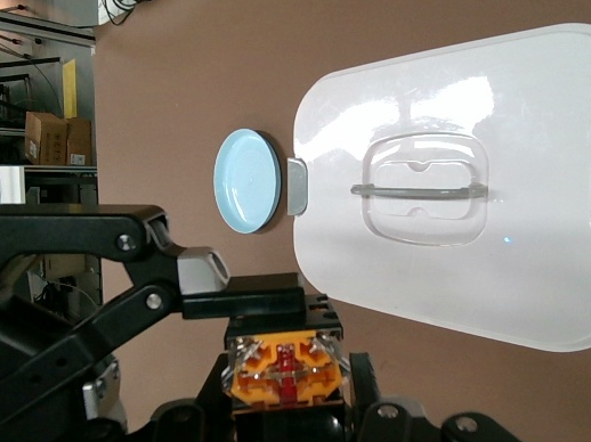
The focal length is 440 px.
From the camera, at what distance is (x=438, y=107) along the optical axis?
0.362 m

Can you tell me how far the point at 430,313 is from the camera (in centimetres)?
38.2

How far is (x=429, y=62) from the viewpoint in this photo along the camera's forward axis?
1.193 feet

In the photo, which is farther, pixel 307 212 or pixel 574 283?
pixel 307 212

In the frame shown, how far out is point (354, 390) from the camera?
132 millimetres

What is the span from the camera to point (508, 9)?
1.503 feet

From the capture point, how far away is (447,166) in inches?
14.22

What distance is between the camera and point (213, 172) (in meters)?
0.891

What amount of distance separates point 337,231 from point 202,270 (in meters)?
0.321

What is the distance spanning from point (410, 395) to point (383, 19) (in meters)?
0.505

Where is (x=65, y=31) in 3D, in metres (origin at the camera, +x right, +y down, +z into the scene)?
(-0.627, -0.520, 1.232)

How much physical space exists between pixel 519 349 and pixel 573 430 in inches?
3.61

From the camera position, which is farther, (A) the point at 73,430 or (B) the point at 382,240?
(B) the point at 382,240

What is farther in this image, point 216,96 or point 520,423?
point 216,96

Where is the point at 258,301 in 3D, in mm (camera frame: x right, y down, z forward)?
(-11, 25, 136)

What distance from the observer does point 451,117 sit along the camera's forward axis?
35.5 cm

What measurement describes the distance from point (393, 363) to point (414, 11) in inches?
18.29

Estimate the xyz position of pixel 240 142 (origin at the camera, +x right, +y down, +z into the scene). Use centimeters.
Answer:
(-9.7, -13.9, 78.9)

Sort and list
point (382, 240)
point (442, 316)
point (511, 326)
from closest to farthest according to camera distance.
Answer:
point (511, 326) < point (442, 316) < point (382, 240)

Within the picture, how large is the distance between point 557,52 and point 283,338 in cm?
29.1

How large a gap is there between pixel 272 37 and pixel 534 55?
52.0cm

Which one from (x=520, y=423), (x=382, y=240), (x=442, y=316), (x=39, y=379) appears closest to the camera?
(x=39, y=379)

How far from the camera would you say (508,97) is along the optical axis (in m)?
0.319
